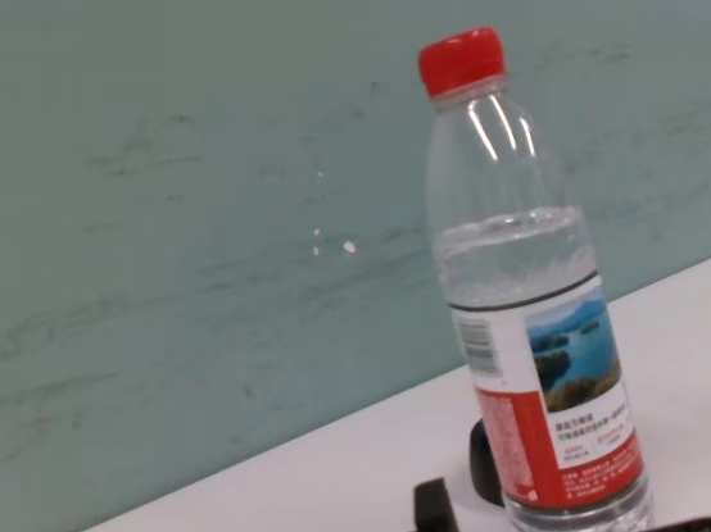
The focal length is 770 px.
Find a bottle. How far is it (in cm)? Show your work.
Position in the image: (515, 257)
Opposite edges: (452, 313), (595, 271)
Size in the image = √((595 - 452)² + (313 - 271)²) = 149 px
Actual size ≈ 5.9 cm
Depth = focal length × actual size / size in the image = 770 × 5.9 / 149 = 30.5 cm
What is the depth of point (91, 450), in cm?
51.8
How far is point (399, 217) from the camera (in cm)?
59.8
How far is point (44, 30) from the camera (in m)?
0.475
